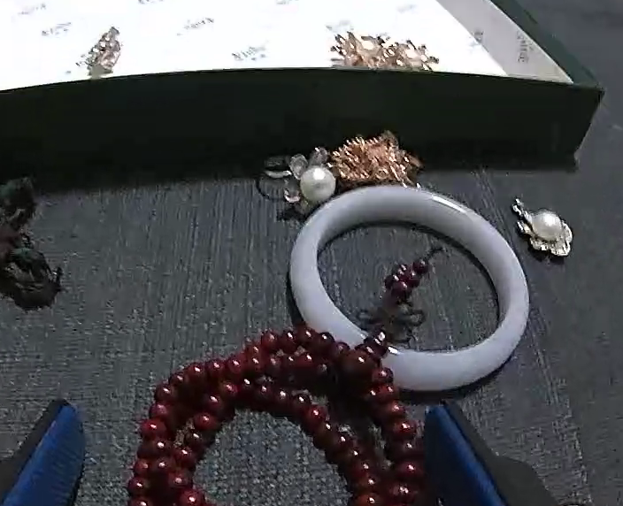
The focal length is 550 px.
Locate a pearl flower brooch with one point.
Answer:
(545,227)

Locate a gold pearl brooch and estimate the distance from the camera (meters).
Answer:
(382, 49), 0.228 meters

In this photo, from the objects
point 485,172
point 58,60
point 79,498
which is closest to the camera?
point 79,498

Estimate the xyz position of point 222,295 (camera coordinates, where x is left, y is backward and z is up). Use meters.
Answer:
(0.024, -0.146, -0.012)

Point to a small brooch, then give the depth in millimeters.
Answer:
(104, 46), 223 millimeters

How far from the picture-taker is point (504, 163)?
20.3 cm

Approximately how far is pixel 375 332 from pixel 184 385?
0.05 meters

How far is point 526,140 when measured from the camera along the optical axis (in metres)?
0.20

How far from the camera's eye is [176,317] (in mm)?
139

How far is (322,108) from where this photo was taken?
0.17 m

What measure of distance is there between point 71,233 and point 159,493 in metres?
0.09

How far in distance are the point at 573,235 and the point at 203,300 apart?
13.0cm

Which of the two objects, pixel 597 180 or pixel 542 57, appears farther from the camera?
pixel 542 57

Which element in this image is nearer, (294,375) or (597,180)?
(294,375)

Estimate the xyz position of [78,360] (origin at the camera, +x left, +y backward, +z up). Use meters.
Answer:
(0.058, -0.126, -0.027)

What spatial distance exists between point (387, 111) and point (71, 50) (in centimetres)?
15.6

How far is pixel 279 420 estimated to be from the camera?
123 mm

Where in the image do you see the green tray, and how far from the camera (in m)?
(182, 125), 0.168 m

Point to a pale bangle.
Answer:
[511, 299]

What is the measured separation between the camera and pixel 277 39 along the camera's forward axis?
9.86 inches

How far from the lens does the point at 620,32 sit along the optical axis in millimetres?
355

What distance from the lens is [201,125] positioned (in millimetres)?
170
